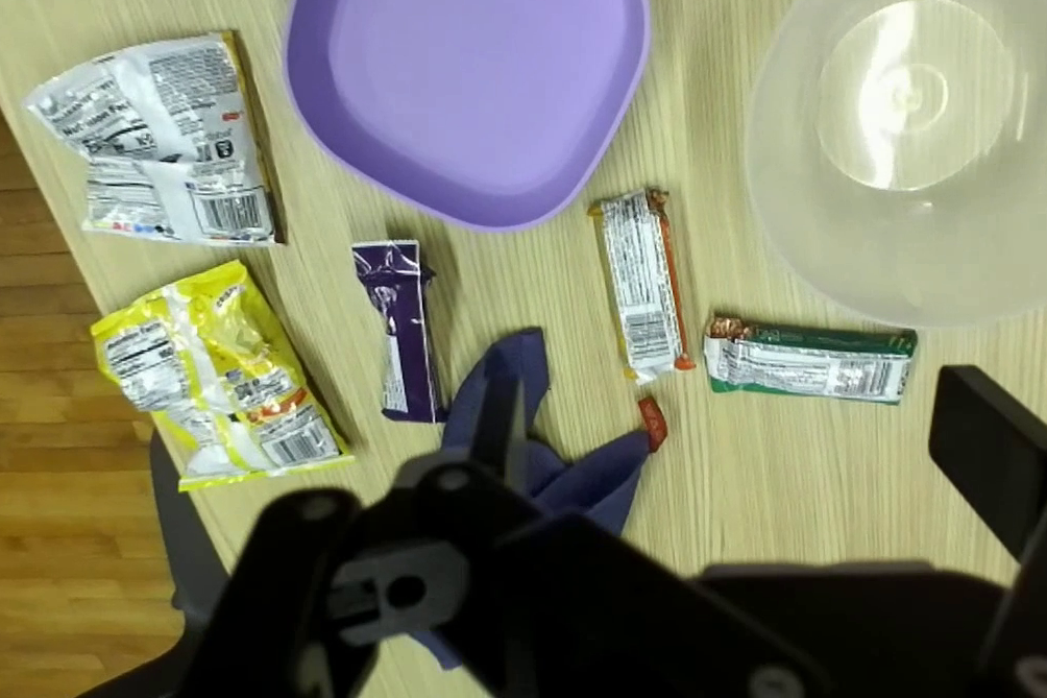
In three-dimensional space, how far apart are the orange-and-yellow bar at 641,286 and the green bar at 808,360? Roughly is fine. roughly 12 cm
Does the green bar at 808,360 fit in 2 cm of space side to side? no
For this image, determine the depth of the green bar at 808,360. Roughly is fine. roughly 47 cm
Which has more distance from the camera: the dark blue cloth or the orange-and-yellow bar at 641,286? the dark blue cloth
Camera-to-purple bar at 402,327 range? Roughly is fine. roughly 48 cm
